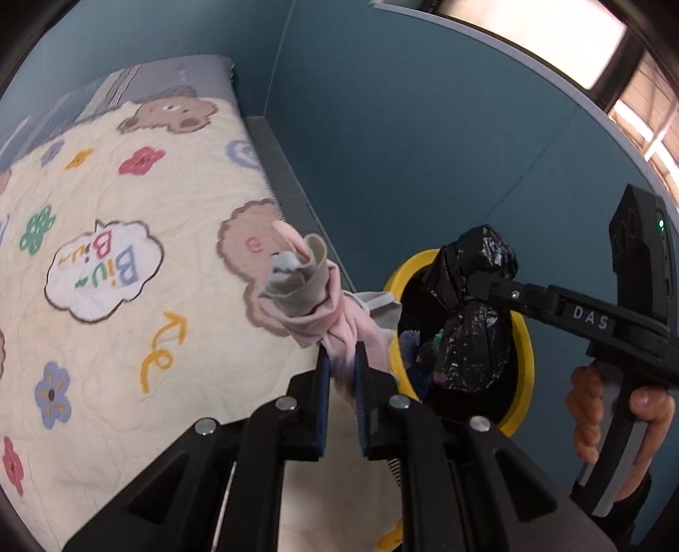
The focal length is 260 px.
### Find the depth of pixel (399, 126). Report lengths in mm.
Roughly 558 millimetres

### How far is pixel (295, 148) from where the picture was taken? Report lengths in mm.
Roughly 1095 millimetres

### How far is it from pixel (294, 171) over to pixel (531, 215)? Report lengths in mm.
Roughly 1077 millimetres

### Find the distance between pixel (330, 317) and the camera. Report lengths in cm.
Roughly 10.9 centimetres

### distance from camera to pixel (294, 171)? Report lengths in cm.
Roughly 116.3 centimetres

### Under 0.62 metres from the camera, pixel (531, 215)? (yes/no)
Yes

